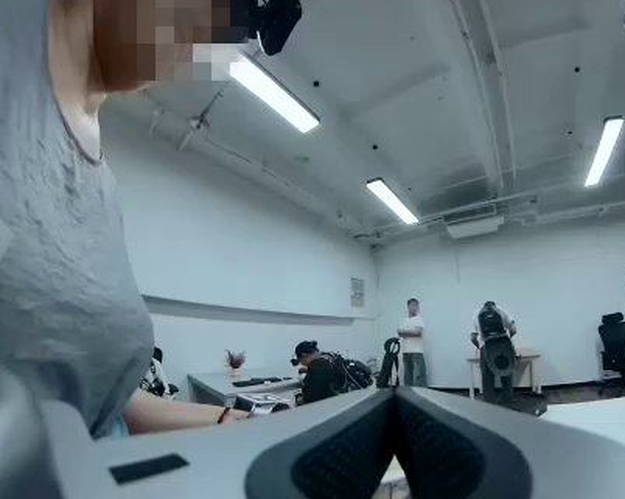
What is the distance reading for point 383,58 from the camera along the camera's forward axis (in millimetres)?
1751

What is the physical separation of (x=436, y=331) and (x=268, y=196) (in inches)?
137.75

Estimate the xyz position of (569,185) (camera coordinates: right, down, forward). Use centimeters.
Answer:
(320.7, -97.9, 181.6)

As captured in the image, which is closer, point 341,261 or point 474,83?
point 474,83

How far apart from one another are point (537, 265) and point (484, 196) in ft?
4.920

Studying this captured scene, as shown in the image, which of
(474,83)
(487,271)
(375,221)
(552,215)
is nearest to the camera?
(474,83)

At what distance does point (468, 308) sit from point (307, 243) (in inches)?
114.58

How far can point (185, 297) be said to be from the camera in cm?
239.0

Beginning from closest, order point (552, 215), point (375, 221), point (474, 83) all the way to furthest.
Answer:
point (474, 83), point (552, 215), point (375, 221)

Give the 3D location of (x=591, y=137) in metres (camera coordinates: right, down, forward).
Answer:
(3.594, -1.768, 1.587)

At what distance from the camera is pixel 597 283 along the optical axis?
1.774 metres

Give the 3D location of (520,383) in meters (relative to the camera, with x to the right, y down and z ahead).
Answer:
(3.073, 2.110, 2.308)

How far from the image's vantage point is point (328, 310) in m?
3.689

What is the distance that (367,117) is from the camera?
2394mm

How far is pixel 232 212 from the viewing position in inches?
115.28

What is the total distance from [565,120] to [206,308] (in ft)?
15.870

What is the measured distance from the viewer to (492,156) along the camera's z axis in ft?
7.717

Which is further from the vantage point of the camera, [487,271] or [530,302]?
[487,271]

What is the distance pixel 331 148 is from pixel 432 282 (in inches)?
113.56

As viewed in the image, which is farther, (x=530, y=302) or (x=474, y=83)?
(x=530, y=302)

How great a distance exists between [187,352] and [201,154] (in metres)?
2.133

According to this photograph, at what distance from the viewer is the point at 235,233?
9.562 feet

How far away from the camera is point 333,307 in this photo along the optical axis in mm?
3771
